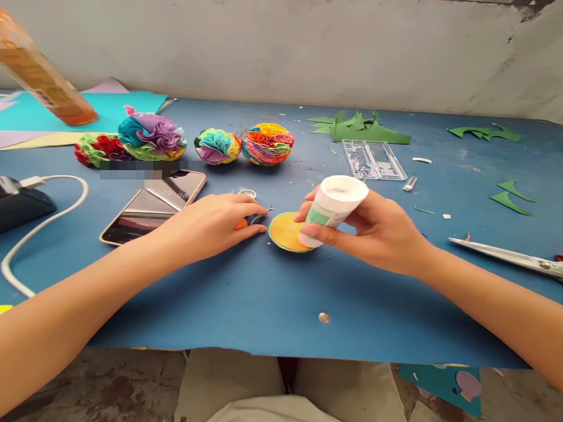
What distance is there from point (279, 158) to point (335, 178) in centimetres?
18.0

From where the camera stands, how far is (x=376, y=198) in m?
0.143

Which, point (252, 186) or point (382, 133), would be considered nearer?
point (252, 186)

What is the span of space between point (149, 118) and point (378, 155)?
1.238 feet

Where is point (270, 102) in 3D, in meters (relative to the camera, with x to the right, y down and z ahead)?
(-0.027, -0.354, 0.456)

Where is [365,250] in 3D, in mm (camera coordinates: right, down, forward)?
(63, 40, 146)

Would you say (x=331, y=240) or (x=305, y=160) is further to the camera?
(x=305, y=160)

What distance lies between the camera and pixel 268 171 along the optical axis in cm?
31.0

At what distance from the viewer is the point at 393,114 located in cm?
48.4

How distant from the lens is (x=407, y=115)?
0.482 metres

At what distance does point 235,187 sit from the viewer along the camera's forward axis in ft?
0.936

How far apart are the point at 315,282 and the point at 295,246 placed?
59 mm

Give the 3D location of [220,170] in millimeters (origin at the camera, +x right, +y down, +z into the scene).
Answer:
(-104, -92, 307)

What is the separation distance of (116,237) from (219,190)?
14.9 centimetres

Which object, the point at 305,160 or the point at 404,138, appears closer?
the point at 305,160

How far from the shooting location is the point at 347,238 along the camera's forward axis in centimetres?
14.7

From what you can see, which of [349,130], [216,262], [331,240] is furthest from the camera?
[349,130]

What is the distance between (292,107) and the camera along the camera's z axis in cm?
45.1

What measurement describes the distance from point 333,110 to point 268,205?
1.293 ft

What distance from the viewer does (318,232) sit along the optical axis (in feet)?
0.490

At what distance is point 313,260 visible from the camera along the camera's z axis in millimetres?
226

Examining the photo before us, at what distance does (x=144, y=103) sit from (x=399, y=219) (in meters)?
0.571

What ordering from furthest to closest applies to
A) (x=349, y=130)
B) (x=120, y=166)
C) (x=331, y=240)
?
(x=349, y=130) > (x=120, y=166) > (x=331, y=240)
